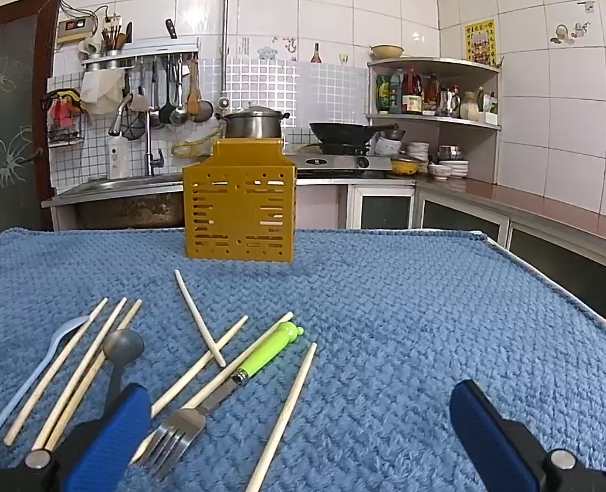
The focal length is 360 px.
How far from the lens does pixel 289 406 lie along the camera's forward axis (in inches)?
8.55

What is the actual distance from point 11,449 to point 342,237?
55.3 centimetres

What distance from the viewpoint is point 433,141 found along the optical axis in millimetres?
2122

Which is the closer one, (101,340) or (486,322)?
(101,340)

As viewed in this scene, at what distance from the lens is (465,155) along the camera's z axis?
193.0cm

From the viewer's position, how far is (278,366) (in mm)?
267

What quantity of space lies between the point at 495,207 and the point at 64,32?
2.114 m

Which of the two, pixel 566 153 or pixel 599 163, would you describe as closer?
pixel 599 163

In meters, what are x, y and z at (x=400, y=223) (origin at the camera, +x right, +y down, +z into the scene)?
(0.436, -0.106, 1.572)

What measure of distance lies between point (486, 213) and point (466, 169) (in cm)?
84.6

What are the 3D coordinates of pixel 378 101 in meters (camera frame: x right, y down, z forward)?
(0.435, -0.840, 1.947)

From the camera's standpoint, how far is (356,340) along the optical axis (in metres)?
0.302

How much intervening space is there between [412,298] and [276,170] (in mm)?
231

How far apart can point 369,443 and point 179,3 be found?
203.1 cm

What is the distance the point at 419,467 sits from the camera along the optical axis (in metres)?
0.170

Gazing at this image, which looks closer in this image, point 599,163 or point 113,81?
point 599,163

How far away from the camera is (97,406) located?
20.2 cm

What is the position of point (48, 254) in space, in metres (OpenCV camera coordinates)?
(-0.433, 0.005, 0.507)

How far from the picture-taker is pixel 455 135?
1.981 meters

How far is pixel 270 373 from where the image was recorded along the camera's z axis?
25.7 cm

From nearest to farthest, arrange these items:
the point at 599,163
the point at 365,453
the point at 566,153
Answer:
the point at 365,453 < the point at 599,163 < the point at 566,153

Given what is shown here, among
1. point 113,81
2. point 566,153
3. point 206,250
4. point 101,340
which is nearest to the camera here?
point 101,340

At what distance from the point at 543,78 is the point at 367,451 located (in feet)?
6.059
